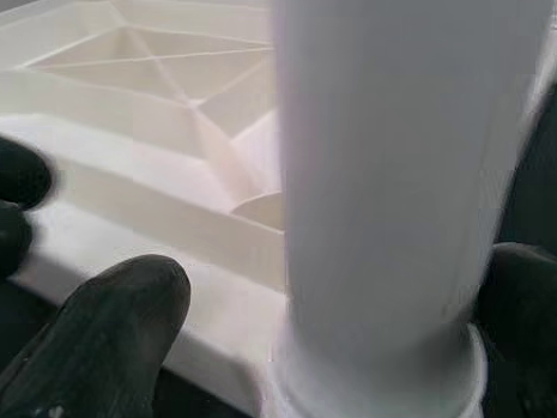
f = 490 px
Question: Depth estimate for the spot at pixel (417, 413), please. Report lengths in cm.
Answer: 7.8 centimetres

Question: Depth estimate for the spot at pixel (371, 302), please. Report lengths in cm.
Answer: 6.7 centimetres

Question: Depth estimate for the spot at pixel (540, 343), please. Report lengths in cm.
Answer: 7.2 centimetres

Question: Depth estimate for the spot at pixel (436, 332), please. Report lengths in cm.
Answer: 6.9 centimetres

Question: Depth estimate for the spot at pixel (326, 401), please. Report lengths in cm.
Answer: 8.3 centimetres

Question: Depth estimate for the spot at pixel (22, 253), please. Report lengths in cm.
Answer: 9.6 centimetres

